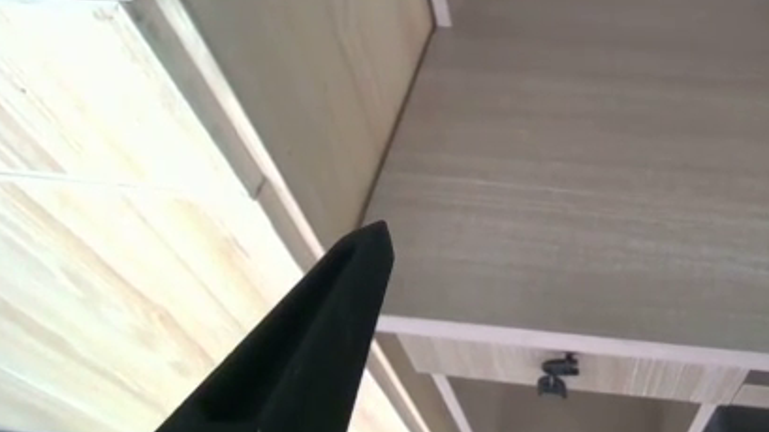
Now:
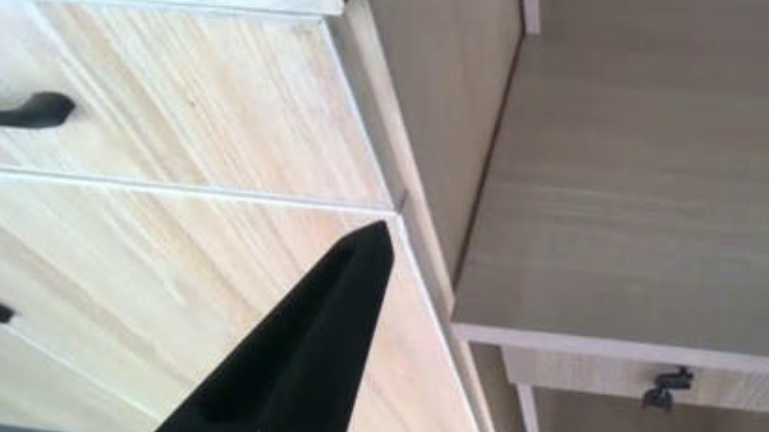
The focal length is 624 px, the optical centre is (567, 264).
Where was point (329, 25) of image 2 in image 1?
[129, 10]
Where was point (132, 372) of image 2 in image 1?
[56, 368]
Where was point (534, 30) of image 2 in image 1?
[445, 24]
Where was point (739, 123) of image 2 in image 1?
[640, 113]
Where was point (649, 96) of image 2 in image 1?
[553, 87]
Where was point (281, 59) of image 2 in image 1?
[93, 45]
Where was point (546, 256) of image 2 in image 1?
[433, 245]
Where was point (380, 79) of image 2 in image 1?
[207, 66]
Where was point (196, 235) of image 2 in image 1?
[71, 225]
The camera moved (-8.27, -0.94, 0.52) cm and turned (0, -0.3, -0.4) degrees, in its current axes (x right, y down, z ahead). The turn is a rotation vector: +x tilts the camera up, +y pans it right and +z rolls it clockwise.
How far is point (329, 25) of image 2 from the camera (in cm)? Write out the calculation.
Same point in image 1: (129, 10)
Lens distortion: small
Corrected for the turn = (129, 10) rotated by (0, 0.3, 0.4) degrees = (136, 8)
Disparity in x = 136 - 329 = -193 px
Pixels from centre = 136 - 567 = -431 px
Depth = (focal length * move right - pixels from centre * move ahead) / disparity = (624 * (-8.27) - (-431) * 0.52) / (-193) = (-5160.48 - (-224.12)) / (-193) = -4936.36 / (-193) = 25.6 cm
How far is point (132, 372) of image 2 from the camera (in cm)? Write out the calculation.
Same point in image 1: (56, 368)
Lens distortion: small
Corrected for the turn = (56, 368) rotated by (0, 0.3, 0.4) degrees = (61, 364)
Disparity in x = 61 - 132 = -71 px
Pixels from centre = 61 - 567 = -506 px
Depth = (focal length * move right - pixels from centre * move ahead) / disparity = (624 * (-8.27) - (-506) * 0.52) / (-71) = (-5160.48 - (-263.12)) / (-71) = -4897.36 / (-71) = 69.0 cm
